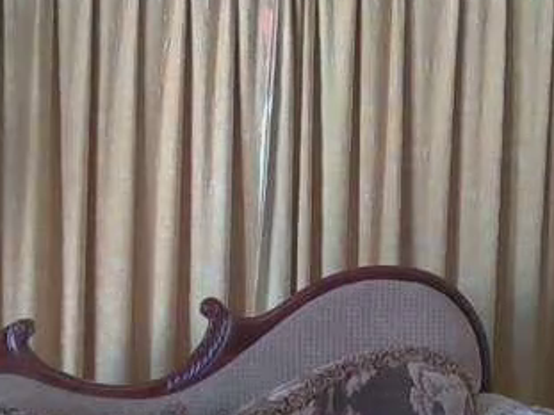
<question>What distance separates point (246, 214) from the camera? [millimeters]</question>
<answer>roughly 2563 mm</answer>
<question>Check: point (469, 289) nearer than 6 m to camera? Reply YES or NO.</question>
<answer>YES</answer>
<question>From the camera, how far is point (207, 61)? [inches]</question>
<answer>roughly 102.9 in</answer>
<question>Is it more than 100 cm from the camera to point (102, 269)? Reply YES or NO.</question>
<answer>YES</answer>
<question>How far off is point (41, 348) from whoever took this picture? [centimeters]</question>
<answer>roughly 246.8 cm</answer>
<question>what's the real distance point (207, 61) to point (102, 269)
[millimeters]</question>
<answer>roughly 852 mm</answer>
